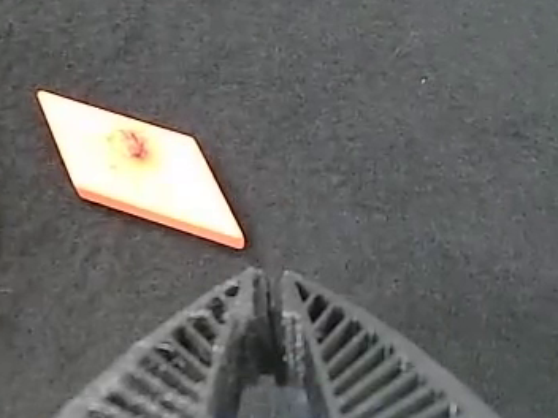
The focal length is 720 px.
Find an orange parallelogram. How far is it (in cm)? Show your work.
Location: (129, 165)
Endpoints: (127, 213), (155, 125)
Size in the image = sqrt((155 - 127)^2 + (213 - 125)^2) = 92 px
Physical size ≈ 2.6 cm
Distance = focal length * physical size / size in the image = 720 * 2.6 / 92 = 20.3 cm
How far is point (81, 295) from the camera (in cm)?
18.9
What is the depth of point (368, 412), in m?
0.10
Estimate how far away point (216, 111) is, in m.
0.22
